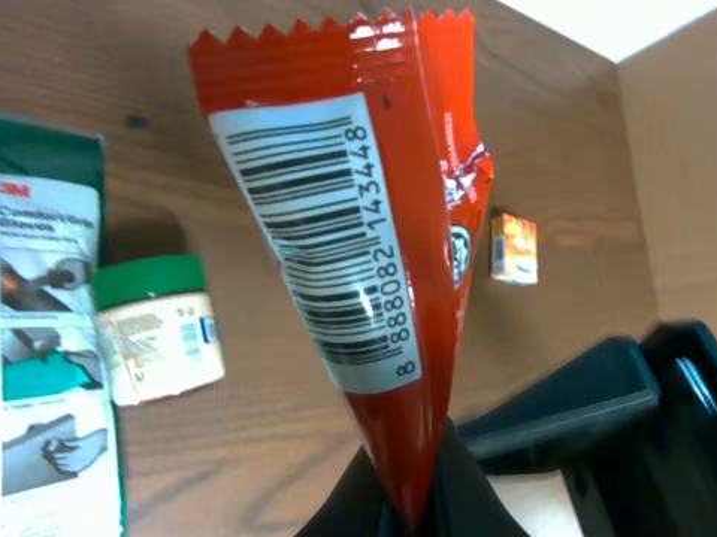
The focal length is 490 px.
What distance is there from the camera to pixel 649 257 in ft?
2.537

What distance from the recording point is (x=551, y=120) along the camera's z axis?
69.0cm

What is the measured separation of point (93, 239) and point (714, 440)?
337 millimetres

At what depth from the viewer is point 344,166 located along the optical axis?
64 mm

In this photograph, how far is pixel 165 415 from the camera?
347mm

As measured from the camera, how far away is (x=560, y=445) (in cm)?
12.9

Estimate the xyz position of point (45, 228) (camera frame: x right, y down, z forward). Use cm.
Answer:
(-18.2, -2.3, 30.3)

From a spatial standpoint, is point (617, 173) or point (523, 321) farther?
point (617, 173)

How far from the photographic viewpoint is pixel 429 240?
6.8 centimetres

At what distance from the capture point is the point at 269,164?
0.211ft

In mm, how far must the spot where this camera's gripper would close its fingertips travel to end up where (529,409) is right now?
42

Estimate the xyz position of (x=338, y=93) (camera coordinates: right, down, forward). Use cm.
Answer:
(-0.2, -2.2, 6.3)

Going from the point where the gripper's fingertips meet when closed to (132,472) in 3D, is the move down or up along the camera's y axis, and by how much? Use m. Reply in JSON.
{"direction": "down", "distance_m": 0.099}

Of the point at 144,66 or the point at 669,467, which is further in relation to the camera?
the point at 144,66

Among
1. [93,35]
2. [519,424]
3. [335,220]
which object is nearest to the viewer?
[335,220]

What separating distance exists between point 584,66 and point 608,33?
5.9 cm

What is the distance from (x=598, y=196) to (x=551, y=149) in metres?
0.123

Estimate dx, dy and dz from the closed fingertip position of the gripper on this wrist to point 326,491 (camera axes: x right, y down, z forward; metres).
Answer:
(-0.034, 0.148, 0.304)

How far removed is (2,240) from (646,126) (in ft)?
2.880

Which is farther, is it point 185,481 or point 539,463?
point 185,481

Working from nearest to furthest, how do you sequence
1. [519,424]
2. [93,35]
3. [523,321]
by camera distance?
1. [519,424]
2. [93,35]
3. [523,321]

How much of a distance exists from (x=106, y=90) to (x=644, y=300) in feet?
2.533

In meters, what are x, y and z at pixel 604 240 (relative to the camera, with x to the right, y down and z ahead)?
(0.378, -0.043, 0.710)

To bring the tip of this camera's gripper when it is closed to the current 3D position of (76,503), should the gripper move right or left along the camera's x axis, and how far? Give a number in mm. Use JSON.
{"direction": "left", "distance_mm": 161}

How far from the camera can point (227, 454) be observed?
0.364 meters

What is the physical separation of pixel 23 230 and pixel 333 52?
11.67 inches

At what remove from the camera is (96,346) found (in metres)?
0.305
